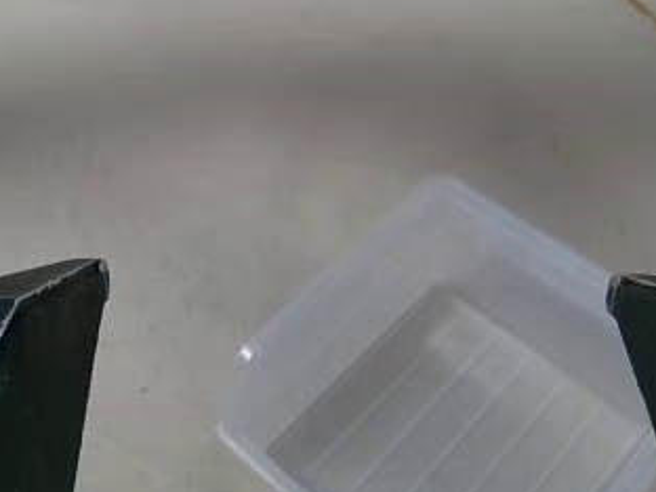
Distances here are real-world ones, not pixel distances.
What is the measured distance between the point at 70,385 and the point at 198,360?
0.618ft

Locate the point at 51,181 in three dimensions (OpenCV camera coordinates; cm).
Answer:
(-11.0, -2.6, 32.4)

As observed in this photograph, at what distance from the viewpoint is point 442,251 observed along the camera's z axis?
297 mm

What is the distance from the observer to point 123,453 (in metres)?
0.26

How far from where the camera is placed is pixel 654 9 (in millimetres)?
370

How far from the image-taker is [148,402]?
26.8cm

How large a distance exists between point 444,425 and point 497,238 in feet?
0.23

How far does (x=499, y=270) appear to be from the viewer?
28.9 cm

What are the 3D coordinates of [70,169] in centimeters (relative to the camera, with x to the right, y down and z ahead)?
(-10.4, -3.1, 32.8)

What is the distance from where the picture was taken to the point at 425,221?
300 mm

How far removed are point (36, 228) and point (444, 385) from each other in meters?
0.16

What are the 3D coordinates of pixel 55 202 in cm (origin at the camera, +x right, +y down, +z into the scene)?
(-10.6, -1.7, 31.7)

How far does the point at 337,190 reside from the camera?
316 millimetres

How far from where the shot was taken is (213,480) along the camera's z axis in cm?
25.3

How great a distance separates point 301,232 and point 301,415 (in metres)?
0.07

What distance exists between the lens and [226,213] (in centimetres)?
31.2

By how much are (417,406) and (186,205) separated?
117mm
